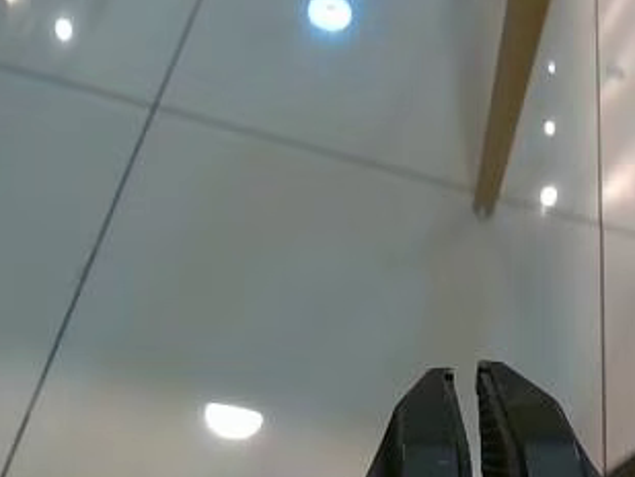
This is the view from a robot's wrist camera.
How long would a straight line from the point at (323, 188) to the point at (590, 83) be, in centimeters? 43.8 cm
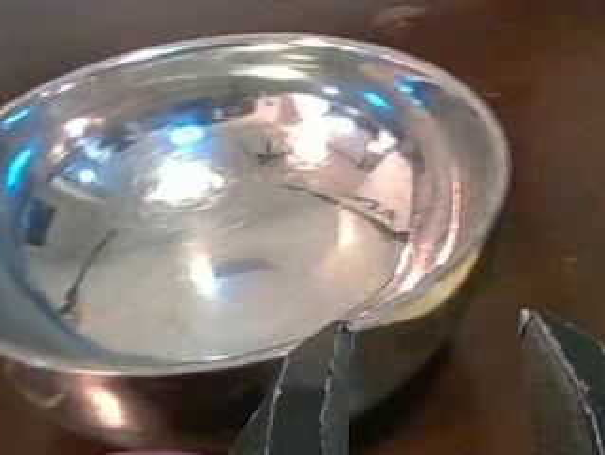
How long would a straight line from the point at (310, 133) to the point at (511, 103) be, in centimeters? 14.5 cm
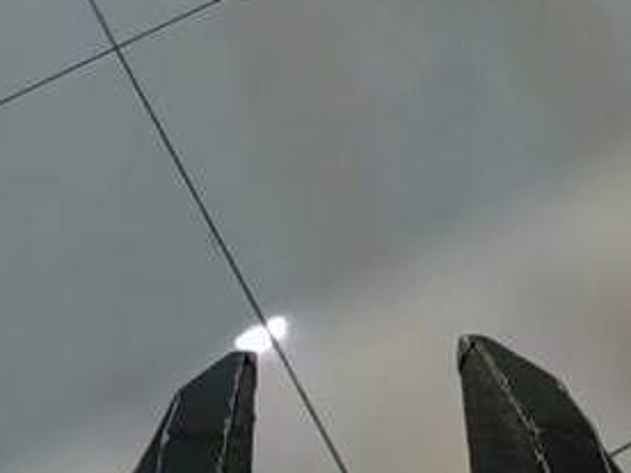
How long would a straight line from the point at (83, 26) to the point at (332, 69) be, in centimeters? 25.0 cm
